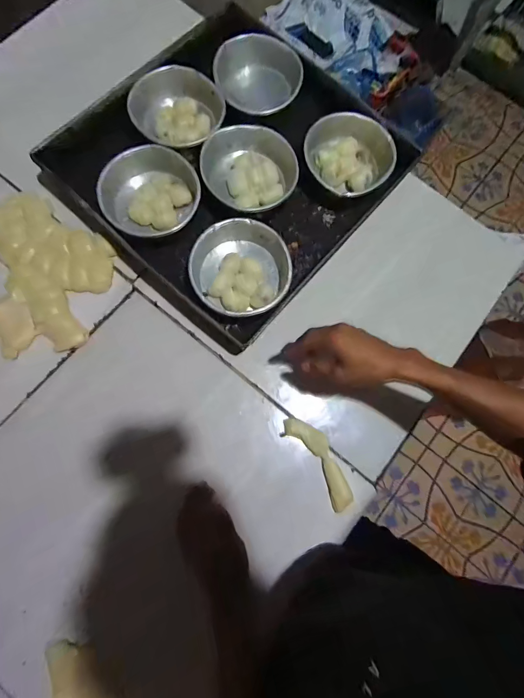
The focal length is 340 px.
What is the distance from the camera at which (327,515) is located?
50.2cm

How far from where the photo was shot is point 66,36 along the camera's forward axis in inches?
26.35

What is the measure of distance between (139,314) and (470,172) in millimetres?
2012

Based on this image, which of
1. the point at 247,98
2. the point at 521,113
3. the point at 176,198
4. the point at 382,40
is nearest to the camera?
the point at 176,198

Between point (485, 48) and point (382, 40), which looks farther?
point (485, 48)

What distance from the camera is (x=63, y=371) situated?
52.4cm

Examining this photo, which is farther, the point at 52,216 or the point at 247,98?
the point at 247,98

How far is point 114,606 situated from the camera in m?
0.466

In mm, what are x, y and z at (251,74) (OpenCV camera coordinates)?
(-19, -500, 622)

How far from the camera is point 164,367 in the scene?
1.808 ft

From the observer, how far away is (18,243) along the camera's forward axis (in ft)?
1.785

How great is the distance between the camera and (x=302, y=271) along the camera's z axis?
59.1 cm

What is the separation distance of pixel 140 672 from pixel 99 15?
3.686 feet

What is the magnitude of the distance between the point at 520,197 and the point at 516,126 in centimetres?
51.6

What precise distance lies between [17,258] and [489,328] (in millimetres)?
1269

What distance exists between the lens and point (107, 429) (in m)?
0.520

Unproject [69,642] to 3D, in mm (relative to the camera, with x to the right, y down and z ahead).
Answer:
(-247, 376, 437)

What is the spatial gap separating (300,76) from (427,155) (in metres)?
1.429

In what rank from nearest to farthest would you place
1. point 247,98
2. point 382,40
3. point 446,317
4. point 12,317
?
point 12,317
point 247,98
point 446,317
point 382,40

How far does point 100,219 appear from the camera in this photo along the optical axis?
0.516m

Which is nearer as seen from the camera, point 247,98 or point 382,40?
point 247,98

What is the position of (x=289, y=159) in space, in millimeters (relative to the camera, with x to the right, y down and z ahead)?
(46, -319, 573)

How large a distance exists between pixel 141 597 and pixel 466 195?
2.182 metres
